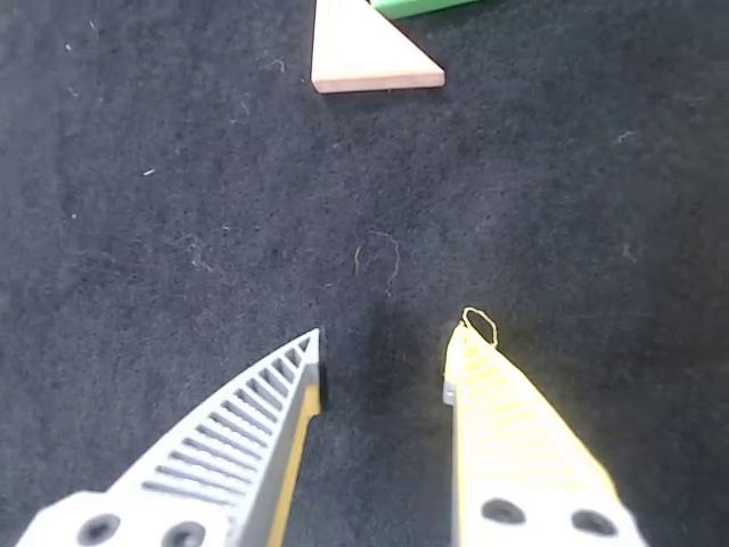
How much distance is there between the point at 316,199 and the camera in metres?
0.152

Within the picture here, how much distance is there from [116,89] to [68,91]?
1.9 cm

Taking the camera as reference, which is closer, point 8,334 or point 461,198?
point 461,198

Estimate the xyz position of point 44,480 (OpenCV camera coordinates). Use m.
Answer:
(-0.104, 0.066, 0.167)

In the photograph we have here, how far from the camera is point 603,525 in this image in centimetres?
7.2

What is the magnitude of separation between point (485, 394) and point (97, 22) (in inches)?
6.84

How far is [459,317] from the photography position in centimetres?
14.0

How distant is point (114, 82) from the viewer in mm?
171

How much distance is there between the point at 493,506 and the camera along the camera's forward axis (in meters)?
0.075

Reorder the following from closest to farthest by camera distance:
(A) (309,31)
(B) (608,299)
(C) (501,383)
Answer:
(C) (501,383) < (B) (608,299) < (A) (309,31)

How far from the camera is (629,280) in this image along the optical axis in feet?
0.427

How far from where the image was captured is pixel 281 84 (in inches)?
6.17

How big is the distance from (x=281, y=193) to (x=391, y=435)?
0.077 meters

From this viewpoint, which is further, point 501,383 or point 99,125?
point 99,125

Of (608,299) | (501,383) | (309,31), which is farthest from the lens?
(309,31)

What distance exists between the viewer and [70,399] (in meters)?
0.167

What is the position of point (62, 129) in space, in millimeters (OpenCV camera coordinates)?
(-102, -50, 175)

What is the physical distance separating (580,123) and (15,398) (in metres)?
0.194

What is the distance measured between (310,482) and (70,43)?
16.5 centimetres

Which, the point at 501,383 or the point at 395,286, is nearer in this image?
the point at 501,383

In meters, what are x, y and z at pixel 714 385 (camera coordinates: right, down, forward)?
(0.084, 0.026, 0.124)

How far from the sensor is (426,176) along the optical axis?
5.68 inches
